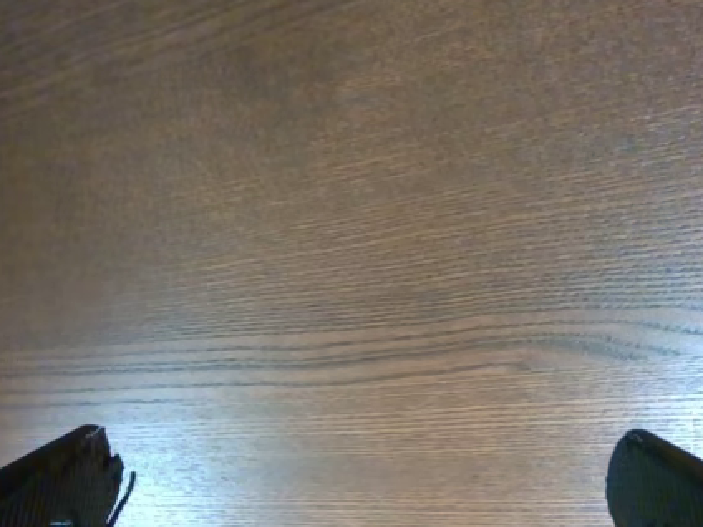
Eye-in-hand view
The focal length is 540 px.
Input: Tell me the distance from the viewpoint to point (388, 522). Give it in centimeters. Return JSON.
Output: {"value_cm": 28.2}
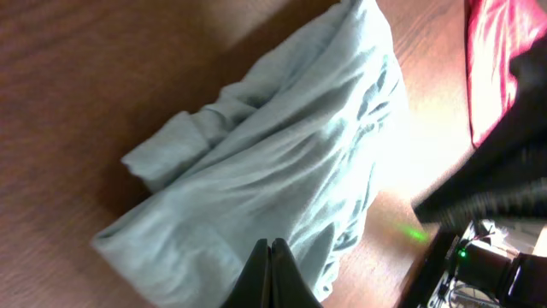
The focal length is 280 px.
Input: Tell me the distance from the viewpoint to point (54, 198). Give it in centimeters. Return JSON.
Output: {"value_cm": 12.9}
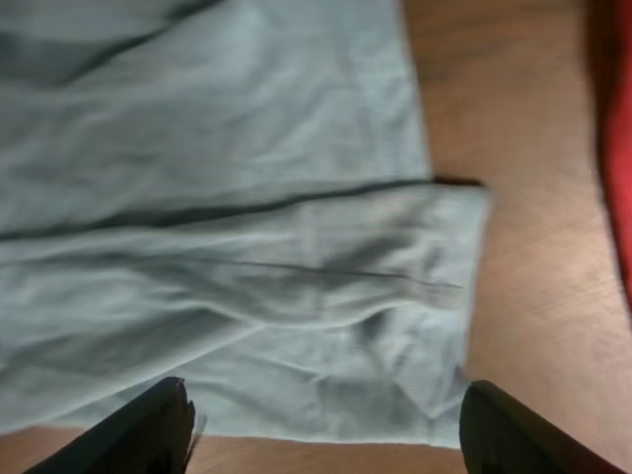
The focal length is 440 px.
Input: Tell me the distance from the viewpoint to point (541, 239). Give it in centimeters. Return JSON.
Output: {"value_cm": 17.8}
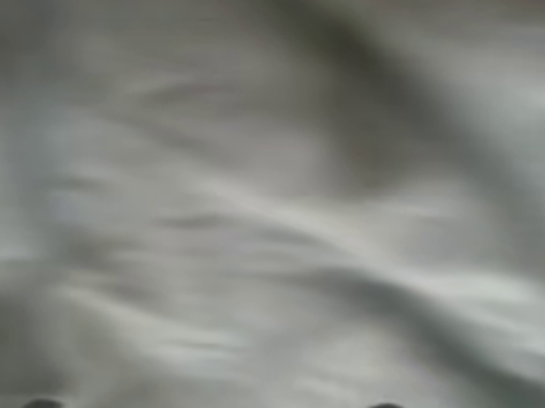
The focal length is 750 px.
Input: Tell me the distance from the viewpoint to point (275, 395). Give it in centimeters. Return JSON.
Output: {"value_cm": 15.3}
